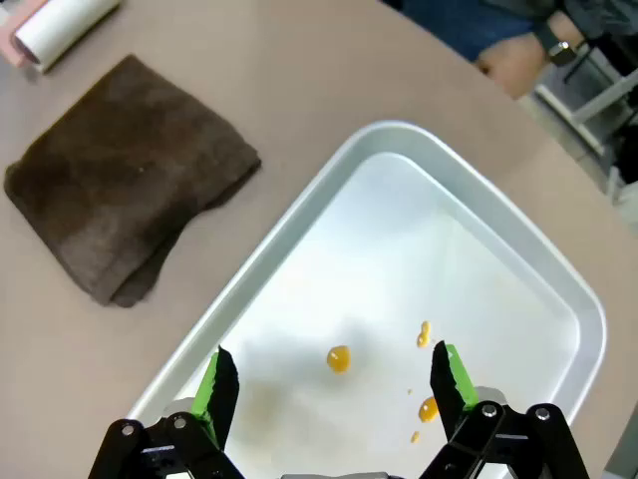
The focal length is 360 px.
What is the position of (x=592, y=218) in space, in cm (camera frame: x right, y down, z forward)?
(28.5, -3.1, 30.4)

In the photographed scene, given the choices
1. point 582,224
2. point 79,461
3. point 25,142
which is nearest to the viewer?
point 79,461

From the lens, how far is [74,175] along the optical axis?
8.85 inches

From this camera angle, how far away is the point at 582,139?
1.142 m

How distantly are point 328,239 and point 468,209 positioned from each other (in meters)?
0.119

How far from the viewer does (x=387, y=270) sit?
0.856ft

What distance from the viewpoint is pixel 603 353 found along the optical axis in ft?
0.913

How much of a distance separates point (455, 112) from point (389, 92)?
63 millimetres

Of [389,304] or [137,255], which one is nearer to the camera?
[137,255]

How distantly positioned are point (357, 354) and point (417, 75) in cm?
24.4

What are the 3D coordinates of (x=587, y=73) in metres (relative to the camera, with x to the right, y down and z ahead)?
(1.236, -0.804, 1.213)

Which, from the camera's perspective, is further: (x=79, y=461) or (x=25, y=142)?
(x=25, y=142)

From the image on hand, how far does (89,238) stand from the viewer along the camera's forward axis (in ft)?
0.716

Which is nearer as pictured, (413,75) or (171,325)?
(171,325)

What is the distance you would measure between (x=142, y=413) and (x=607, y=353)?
0.416 meters

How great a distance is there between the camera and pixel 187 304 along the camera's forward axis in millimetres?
239

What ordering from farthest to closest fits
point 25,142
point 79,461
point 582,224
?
point 582,224 > point 25,142 > point 79,461

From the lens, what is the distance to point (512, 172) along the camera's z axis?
29.5cm

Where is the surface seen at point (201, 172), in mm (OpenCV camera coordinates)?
(-81, -52, 239)

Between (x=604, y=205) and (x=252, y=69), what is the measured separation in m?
0.383

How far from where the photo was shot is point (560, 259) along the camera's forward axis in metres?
0.265

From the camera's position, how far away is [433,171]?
0.899 ft

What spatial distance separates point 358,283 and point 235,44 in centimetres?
22.7
